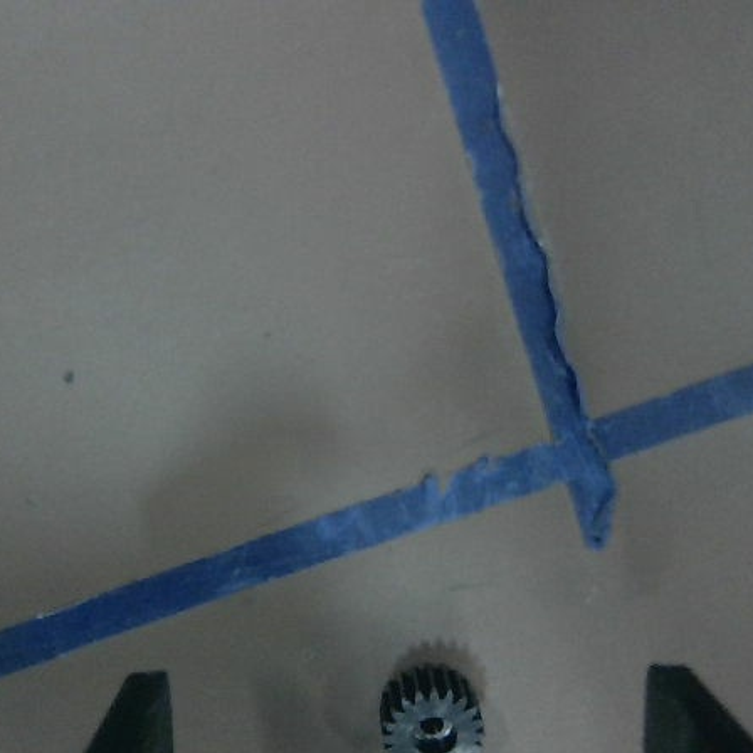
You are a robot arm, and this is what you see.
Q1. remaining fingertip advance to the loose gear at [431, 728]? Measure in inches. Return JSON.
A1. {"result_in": 0.3}

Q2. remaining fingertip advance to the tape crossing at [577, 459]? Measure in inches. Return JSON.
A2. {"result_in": 0.4}

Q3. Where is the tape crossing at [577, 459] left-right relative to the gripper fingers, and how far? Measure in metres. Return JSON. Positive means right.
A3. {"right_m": 0.037}

